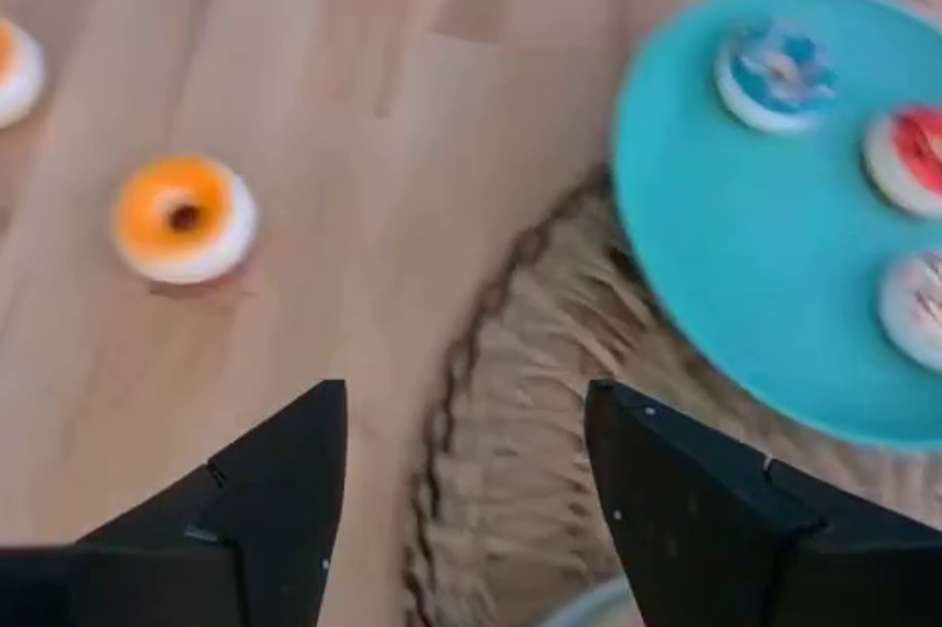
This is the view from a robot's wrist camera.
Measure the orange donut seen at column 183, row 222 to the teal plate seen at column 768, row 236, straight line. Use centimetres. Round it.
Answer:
23
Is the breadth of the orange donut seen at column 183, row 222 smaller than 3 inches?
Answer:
Yes.
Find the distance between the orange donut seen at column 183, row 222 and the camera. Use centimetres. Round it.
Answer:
23
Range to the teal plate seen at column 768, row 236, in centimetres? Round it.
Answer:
26
